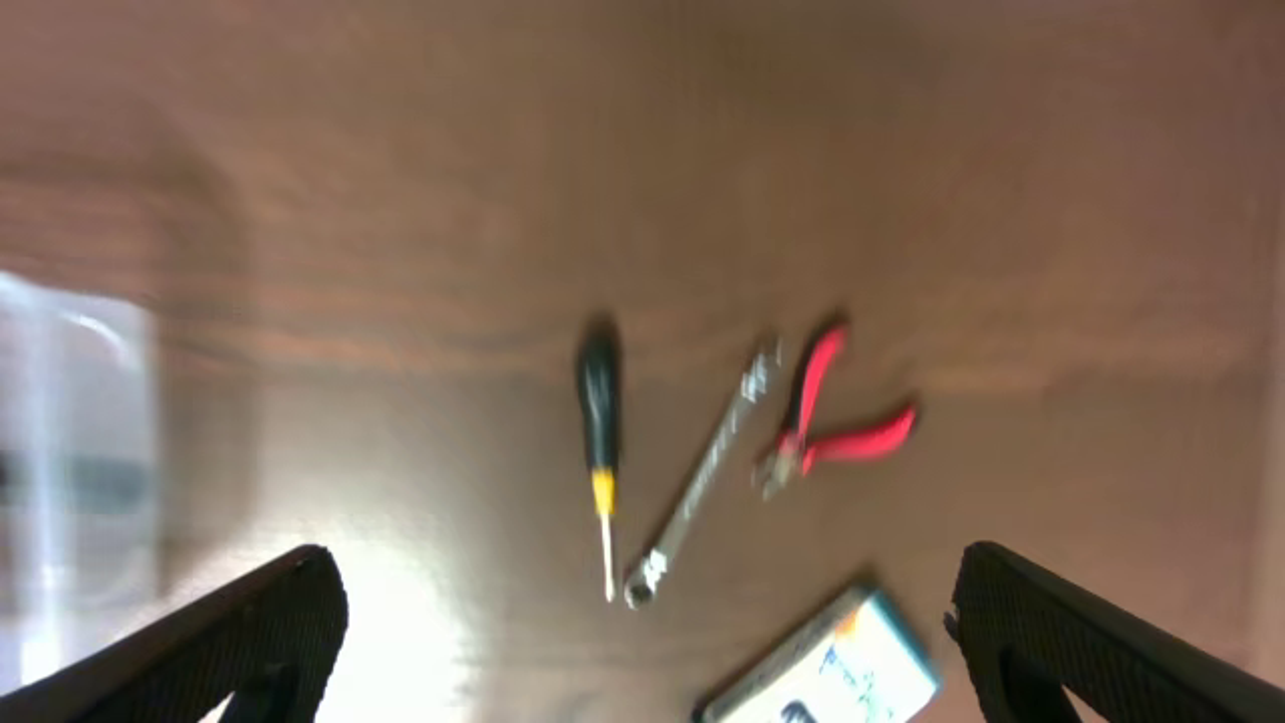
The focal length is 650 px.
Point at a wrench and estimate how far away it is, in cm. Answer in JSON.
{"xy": [765, 368], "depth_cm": 37.8}
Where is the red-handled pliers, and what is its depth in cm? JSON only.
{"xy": [868, 442], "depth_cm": 38.1}
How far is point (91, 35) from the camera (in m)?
0.315
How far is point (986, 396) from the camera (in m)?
0.401
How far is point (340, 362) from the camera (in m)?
0.343
